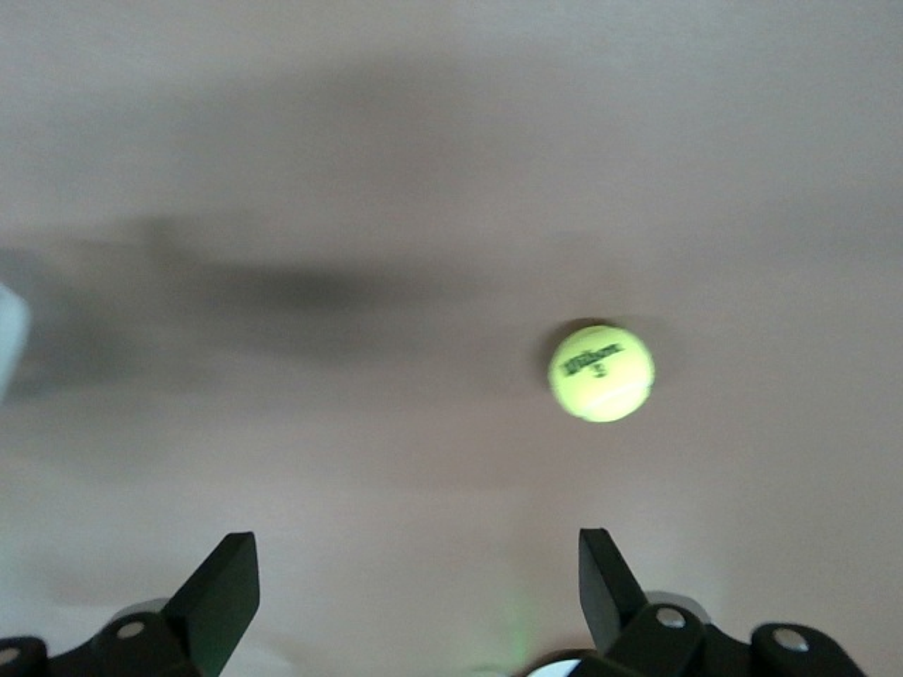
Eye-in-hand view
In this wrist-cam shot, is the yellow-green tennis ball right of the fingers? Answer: yes
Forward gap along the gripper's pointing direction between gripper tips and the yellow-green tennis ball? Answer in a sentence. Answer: The yellow-green tennis ball lies ahead of the gripper tips, along the gripper axis, by 0.20 m.
